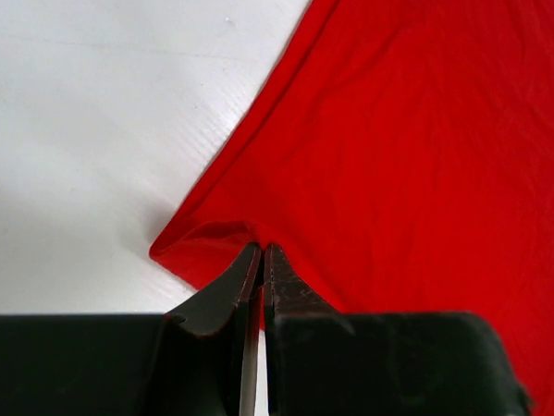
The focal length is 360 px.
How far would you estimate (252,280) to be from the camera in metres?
0.11

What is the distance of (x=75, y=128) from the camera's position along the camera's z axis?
0.622ft

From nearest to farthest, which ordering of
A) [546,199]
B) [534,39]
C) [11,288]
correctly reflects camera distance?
1. [11,288]
2. [534,39]
3. [546,199]

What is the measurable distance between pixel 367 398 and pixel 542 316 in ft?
1.46

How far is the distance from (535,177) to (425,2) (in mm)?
201

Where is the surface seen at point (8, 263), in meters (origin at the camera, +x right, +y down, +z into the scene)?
(-0.138, 0.029, 0.183)

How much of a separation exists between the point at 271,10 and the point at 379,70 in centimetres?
8.9

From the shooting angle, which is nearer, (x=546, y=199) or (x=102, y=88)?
(x=102, y=88)

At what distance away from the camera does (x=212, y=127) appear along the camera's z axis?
21.8 centimetres

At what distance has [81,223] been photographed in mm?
195

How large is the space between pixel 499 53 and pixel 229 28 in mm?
241

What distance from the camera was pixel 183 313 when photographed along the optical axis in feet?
0.25

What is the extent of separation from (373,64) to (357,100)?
0.03 m

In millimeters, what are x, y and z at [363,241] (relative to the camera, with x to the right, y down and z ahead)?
(64, 25, 270)

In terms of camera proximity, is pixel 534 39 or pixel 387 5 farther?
pixel 534 39

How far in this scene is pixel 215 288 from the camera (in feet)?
0.31

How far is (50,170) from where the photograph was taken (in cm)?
18.7

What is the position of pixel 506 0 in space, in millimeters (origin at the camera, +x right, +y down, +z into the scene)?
(195, -177, 306)

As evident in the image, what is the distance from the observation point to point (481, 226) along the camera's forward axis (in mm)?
323

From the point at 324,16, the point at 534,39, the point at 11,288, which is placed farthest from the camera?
the point at 534,39

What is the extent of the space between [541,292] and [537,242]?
0.05m

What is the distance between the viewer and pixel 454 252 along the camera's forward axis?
31.1 centimetres

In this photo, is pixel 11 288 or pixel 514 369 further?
pixel 514 369
